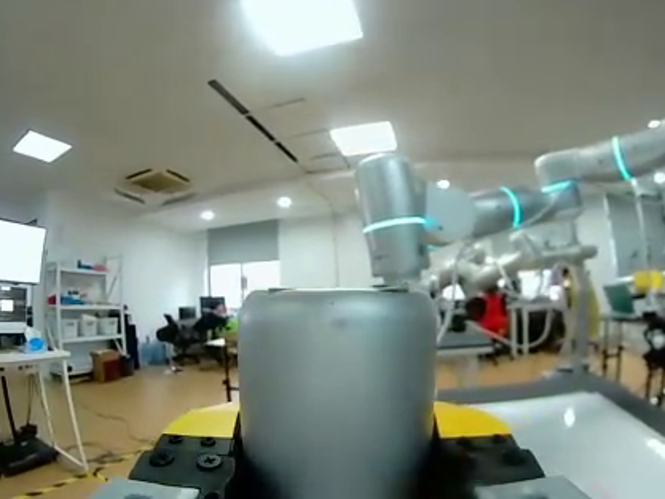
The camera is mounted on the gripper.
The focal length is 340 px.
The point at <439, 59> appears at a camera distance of 2148 mm.
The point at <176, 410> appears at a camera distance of 2652 mm.
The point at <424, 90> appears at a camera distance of 2547 mm.
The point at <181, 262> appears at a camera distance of 5468 mm.
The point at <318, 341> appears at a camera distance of 69 mm.
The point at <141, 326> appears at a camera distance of 4560 mm.
